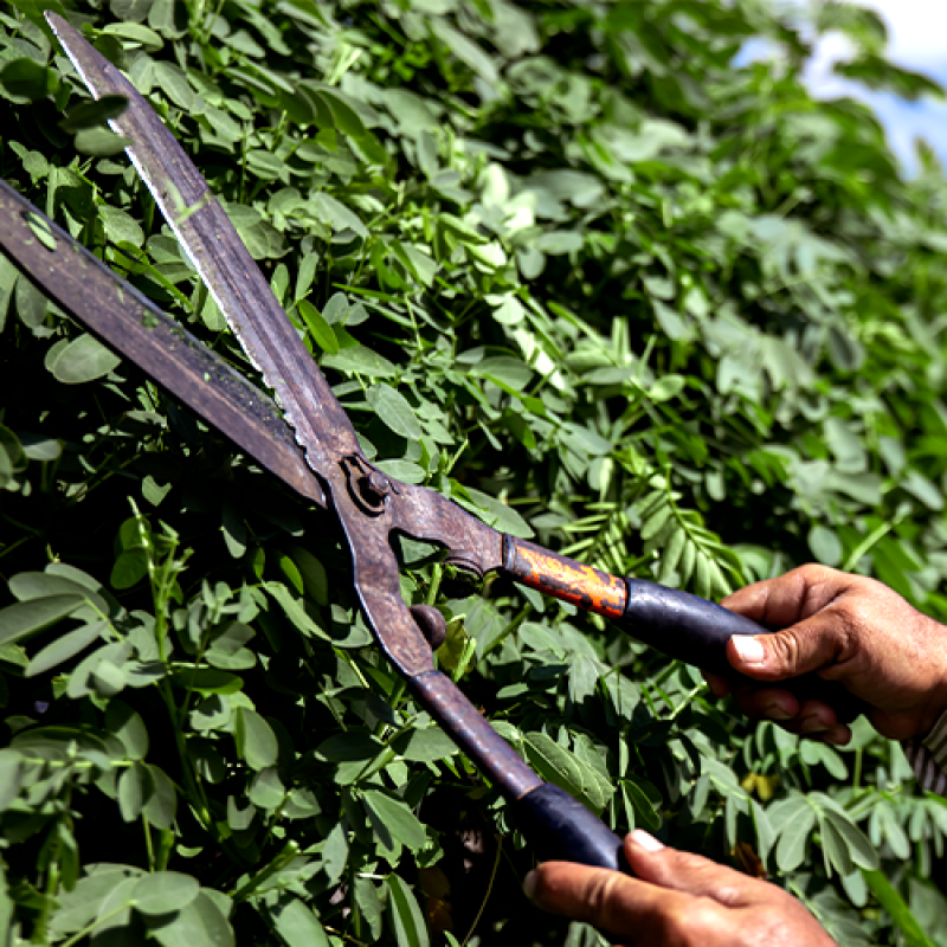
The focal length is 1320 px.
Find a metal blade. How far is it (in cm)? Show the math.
Position in the image: (220, 262)
Edges: (53, 13), (341, 457)
Size in the image = sqrt((341 - 53)**2 + (457 - 13)**2) = 529 px
True size ~ 23.5 cm
Depth = focal length * true size / size in the image = 1320 * 23.5 / 529 = 58.6 cm
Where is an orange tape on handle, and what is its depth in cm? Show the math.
Position in the image: (565, 578)
Edges: (503, 552), (624, 604)
Size in the image = sqrt((624 - 503)**2 + (604 - 552)**2) = 132 px
True size ~ 6.1 cm
Depth = focal length * true size / size in the image = 1320 * 6.1 / 132 = 61.0 cm
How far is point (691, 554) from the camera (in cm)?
74.2
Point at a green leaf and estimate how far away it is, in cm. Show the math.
Position in the image: (567, 771)
Edges: (524, 738), (607, 800)
Size in the image = sqrt((607 - 524)**2 + (800 - 738)**2) = 104 px
True size ~ 4.7 cm
Depth = focal length * true size / size in the image = 1320 * 4.7 / 104 = 59.7 cm
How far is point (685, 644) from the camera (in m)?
0.630
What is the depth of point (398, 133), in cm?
79.5
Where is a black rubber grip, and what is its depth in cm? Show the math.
Position in the image: (710, 638)
Edges: (627, 598), (862, 709)
Size in the image = sqrt((862 - 627)**2 + (709 - 598)**2) = 260 px
True size ~ 12.3 cm
Depth = focal length * true size / size in the image = 1320 * 12.3 / 260 = 62.4 cm
